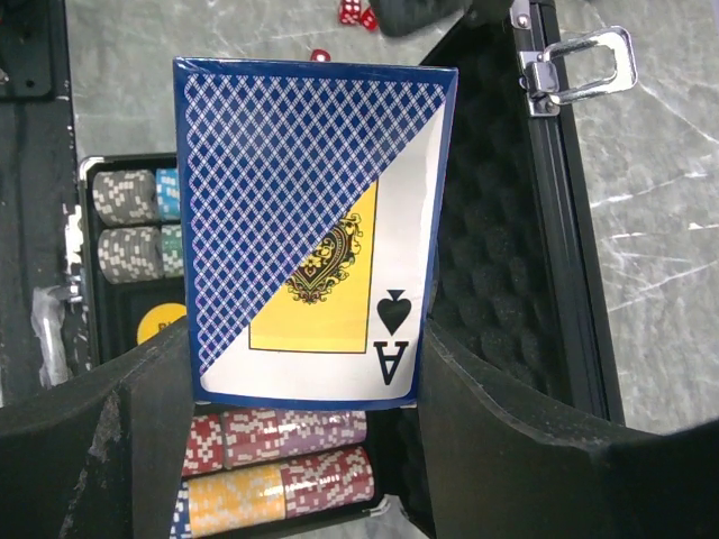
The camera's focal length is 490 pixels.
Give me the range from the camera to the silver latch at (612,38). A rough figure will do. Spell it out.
nineteen centimetres
